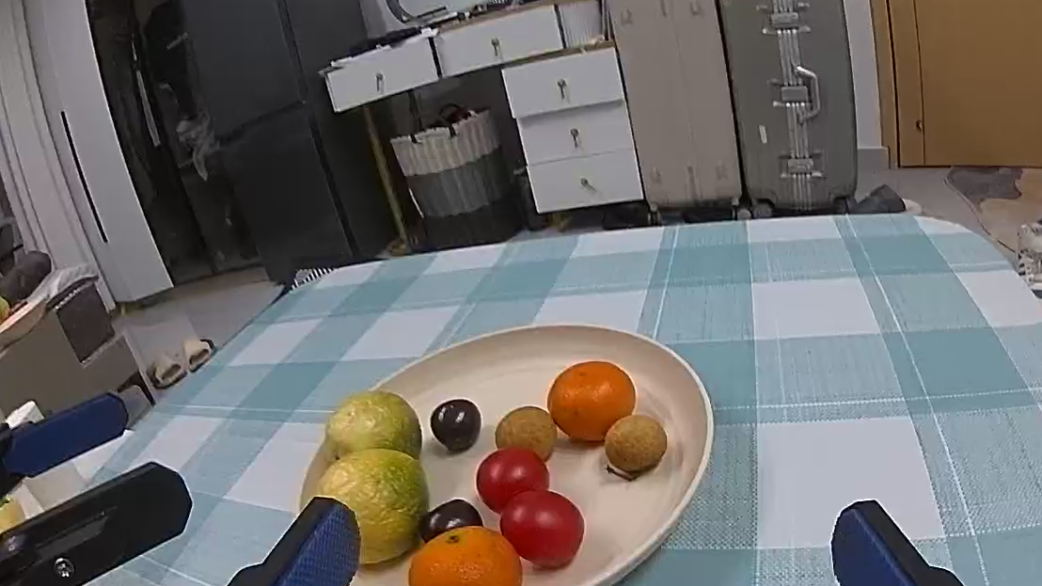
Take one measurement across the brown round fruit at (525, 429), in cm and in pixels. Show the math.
True size ≈ 2.7 cm
Endpoints: (499, 422), (557, 438)
Apparent size = √((557 - 499)² + (438 - 422)²) = 60 px
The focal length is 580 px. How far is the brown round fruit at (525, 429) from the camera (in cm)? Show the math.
Depth = focal length × true size / apparent size = 580 × 2.7 / 60 = 26.1 cm
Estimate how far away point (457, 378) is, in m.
0.327
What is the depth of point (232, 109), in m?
1.672
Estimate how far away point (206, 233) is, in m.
2.146
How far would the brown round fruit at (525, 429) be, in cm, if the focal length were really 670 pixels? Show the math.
Depth = focal length × true size / apparent size = 670 × 2.7 / 60 = 30.2 cm
